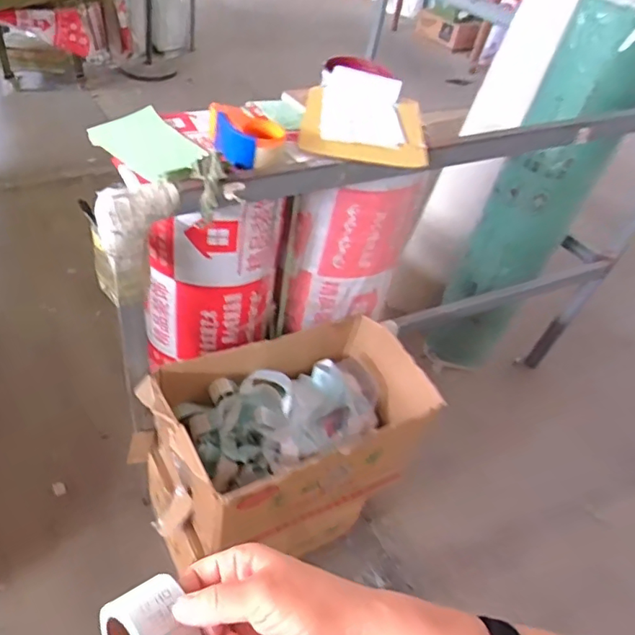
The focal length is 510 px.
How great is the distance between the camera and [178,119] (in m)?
0.986

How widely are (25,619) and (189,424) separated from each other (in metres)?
0.655

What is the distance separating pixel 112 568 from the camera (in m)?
1.244

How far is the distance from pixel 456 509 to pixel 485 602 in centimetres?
25.1

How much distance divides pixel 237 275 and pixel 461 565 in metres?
1.064

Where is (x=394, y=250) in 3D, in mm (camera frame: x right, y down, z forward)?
(164, -148, 1253)

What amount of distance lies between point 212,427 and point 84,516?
56.7 centimetres

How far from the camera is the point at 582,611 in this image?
56.76 inches

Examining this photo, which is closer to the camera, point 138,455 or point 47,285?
point 138,455

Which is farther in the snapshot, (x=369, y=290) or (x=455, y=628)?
(x=369, y=290)

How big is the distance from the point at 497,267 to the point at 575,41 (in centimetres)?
63.8

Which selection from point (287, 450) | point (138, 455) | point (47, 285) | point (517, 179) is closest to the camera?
point (287, 450)

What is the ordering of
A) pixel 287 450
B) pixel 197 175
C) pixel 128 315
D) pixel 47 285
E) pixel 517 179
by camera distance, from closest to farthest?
pixel 197 175 → pixel 128 315 → pixel 287 450 → pixel 517 179 → pixel 47 285

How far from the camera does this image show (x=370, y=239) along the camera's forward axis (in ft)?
3.758

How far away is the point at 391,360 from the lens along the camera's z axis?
1.208 meters

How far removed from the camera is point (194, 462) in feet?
2.863

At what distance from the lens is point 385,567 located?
4.591ft

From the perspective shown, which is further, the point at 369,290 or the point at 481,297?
the point at 481,297

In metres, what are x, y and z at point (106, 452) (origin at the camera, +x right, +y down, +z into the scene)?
(-0.648, 0.414, 1.460)

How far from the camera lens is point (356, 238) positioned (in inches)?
44.48

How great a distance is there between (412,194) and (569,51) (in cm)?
58.7

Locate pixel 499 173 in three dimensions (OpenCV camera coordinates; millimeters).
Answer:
(502, -406, 1640)

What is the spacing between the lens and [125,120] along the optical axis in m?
0.914
